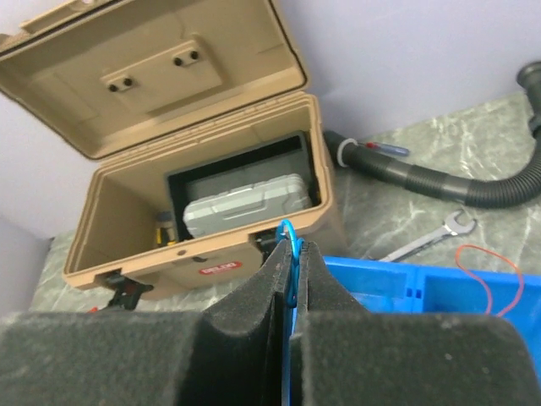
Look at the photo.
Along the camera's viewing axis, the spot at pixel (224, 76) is 62 centimeters out.
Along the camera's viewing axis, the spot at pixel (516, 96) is 62 centimeters out.
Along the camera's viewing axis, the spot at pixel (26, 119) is 69 centimeters out.
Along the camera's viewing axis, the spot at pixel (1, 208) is 90 centimeters out.
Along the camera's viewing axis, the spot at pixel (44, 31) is 52 centimeters out.
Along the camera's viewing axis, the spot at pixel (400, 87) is 63 centimeters out.
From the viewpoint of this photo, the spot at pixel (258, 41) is 57 centimeters away.
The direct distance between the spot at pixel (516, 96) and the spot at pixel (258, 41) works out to 47 centimeters.
